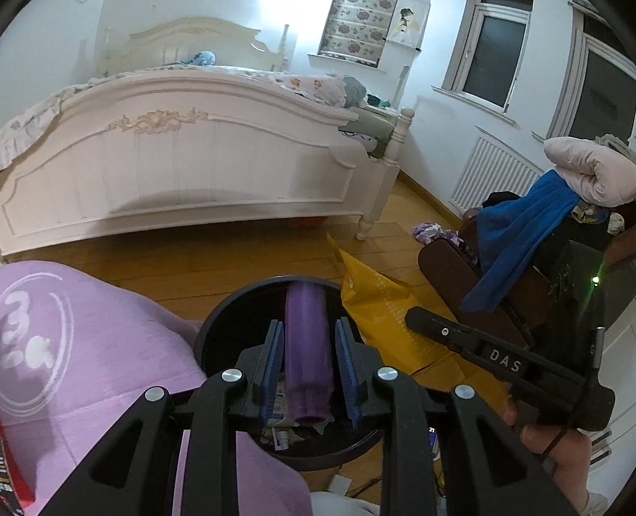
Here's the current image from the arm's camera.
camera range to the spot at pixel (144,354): 15 cm
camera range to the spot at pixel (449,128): 165 cm
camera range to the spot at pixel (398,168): 108 cm
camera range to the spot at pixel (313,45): 204 cm
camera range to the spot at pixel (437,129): 177 cm
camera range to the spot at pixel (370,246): 134 cm
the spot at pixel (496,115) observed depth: 126 cm
